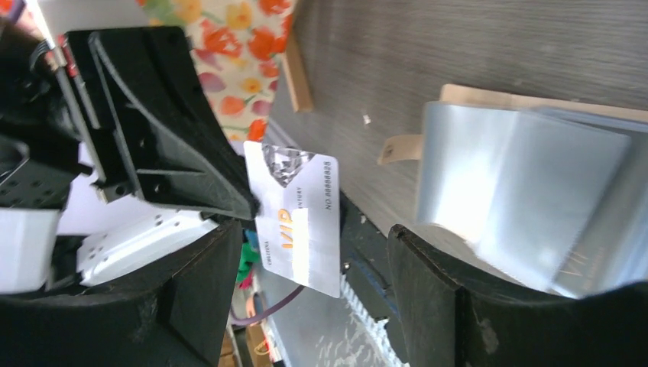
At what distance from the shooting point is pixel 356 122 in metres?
0.37

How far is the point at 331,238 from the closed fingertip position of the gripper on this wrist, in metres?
0.02

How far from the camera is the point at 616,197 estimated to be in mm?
162

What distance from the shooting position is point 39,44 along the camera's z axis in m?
0.21

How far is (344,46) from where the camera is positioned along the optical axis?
1.217 ft

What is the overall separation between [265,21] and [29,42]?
0.694ft

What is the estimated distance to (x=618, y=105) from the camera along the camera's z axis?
6.17 inches

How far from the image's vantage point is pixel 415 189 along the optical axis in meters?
0.29

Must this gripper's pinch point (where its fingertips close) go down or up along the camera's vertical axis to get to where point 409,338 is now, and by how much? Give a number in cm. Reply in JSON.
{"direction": "down", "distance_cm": 3.3}

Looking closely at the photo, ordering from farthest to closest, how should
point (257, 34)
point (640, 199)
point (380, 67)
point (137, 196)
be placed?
point (257, 34), point (380, 67), point (137, 196), point (640, 199)

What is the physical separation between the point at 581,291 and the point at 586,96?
0.343 ft

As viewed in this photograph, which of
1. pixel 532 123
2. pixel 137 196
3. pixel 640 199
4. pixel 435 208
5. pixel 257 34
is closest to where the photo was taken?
pixel 640 199

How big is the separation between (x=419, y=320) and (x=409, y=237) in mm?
28

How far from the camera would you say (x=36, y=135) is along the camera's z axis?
242mm

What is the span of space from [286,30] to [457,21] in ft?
0.64

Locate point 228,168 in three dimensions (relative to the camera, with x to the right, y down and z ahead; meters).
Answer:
(-0.049, -0.010, 0.179)

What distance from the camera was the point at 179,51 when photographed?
19.1 cm

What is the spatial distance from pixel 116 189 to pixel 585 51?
27.0 centimetres

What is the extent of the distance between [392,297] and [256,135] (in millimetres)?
242

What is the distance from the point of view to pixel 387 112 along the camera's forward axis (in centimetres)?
31.7

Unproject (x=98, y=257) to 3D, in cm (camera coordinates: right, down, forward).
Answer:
(-27.9, 8.7, 41.2)

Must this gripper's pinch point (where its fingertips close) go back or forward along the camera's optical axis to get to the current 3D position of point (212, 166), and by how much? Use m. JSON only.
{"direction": "forward", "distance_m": 0.026}

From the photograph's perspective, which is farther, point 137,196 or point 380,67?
point 380,67

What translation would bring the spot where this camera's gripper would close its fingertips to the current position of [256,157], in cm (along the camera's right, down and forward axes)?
(-2.9, -3.3, 1.6)

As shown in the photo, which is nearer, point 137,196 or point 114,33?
point 114,33

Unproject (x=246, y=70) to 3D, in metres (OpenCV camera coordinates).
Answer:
(-0.082, -0.131, 0.369)

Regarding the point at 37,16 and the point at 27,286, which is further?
the point at 27,286
